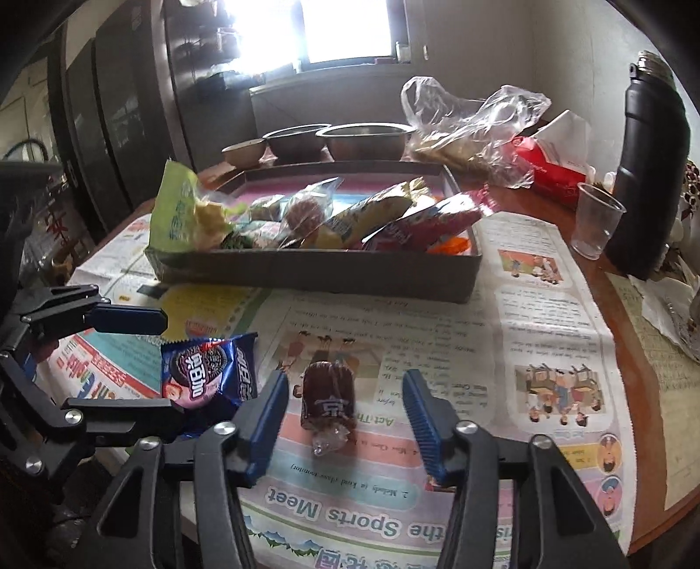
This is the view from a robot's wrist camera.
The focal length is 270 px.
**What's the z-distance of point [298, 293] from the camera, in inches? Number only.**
8.0

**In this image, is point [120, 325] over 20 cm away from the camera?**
No

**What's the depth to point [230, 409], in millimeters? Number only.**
115

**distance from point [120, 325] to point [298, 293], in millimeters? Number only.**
133

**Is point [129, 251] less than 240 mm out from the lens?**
No

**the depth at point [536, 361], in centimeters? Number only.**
13.9

